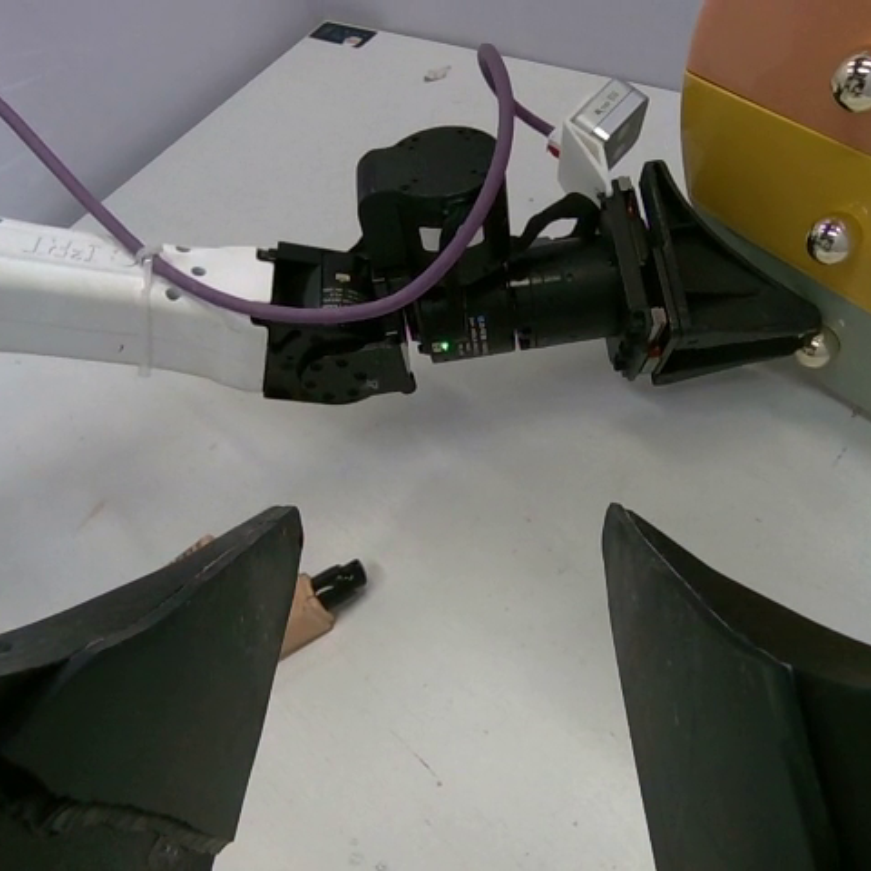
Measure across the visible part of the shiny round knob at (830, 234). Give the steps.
Real size: about 2.0 cm
Opposite edges: (830, 218), (830, 264)
Size in the image = 264 - 218 = 46 px
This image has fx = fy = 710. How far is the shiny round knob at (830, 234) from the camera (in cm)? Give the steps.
Depth = focal length * real size / size in the image = 710 * 2.0 / 46 = 30.9 cm
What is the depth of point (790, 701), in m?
0.062
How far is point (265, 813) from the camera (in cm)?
38.5
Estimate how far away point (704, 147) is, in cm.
35.4
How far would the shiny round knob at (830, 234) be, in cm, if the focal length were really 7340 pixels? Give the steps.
Depth = focal length * real size / size in the image = 7340 * 2.0 / 46 = 319.1 cm
